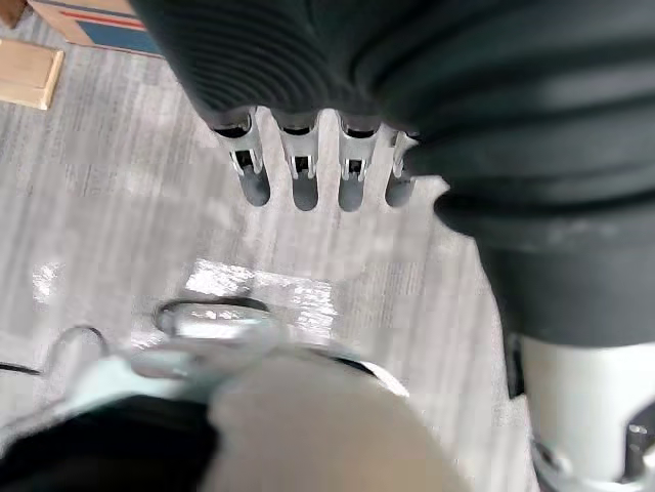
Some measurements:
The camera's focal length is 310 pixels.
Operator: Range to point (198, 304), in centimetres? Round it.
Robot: 53
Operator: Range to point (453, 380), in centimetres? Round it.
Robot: 60
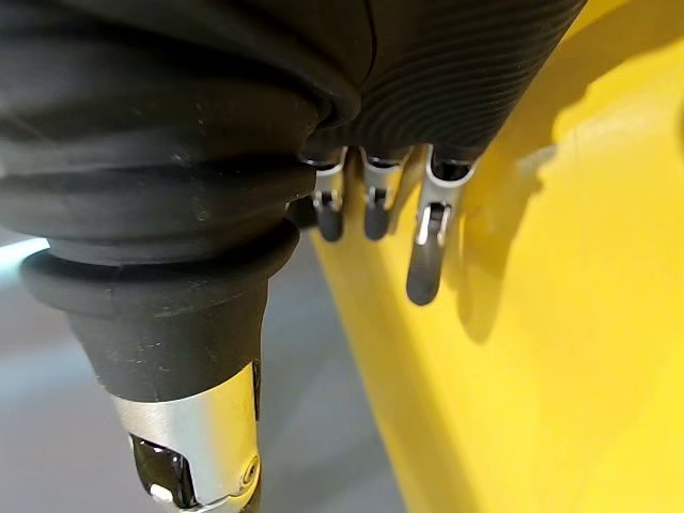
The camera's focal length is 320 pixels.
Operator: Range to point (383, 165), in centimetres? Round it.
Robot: 14
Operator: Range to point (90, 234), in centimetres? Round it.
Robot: 5
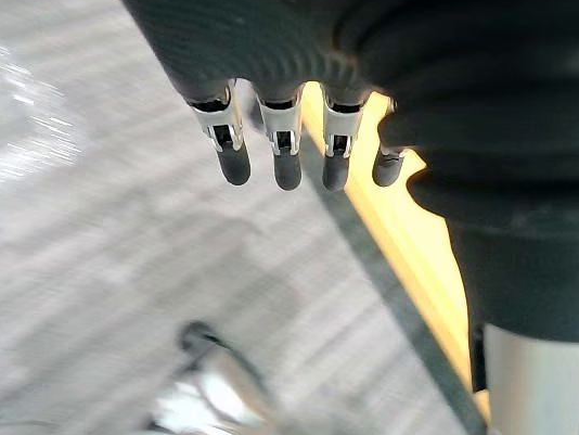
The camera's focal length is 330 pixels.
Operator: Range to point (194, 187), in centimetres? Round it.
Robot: 58
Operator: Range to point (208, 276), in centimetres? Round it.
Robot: 55
